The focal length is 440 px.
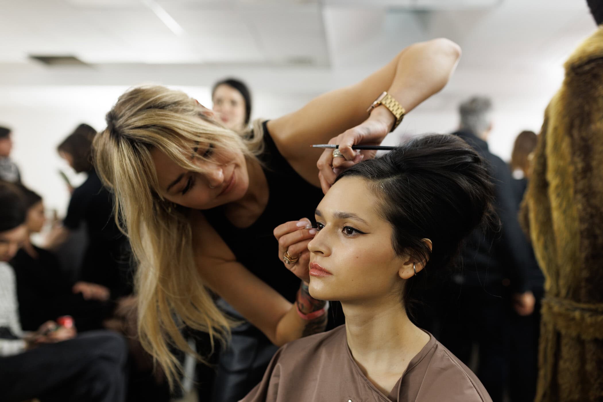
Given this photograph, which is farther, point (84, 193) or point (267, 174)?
point (84, 193)

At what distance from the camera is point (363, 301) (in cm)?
86

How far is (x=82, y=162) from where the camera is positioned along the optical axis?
2016 mm

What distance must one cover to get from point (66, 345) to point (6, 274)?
1.43 ft

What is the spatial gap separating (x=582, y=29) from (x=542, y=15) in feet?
1.70

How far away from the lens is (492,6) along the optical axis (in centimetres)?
402

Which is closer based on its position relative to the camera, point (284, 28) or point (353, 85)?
point (353, 85)

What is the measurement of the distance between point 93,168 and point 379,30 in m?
4.19

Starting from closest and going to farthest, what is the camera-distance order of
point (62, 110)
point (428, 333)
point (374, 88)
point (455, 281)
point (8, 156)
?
point (428, 333) < point (374, 88) < point (455, 281) < point (8, 156) < point (62, 110)

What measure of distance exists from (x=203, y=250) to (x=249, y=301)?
208 mm

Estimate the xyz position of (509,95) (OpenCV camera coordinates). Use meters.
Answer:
(2.88, -1.45, 6.07)

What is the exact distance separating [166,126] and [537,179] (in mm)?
897

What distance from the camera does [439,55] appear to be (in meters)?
1.09

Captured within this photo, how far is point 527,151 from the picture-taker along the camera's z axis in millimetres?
2641

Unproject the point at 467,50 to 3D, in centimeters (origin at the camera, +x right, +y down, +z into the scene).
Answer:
(197, -179, 521)

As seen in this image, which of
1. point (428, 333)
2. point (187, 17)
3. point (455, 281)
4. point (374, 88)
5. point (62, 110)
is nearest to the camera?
point (428, 333)

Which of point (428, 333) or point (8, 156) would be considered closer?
point (428, 333)

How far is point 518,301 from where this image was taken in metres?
2.18

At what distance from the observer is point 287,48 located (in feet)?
16.8

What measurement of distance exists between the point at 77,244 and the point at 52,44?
12.0 ft

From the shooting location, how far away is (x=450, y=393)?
0.75 meters

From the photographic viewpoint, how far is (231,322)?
54.8 inches

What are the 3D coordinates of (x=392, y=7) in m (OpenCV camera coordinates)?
(0.82, -1.74, 3.97)
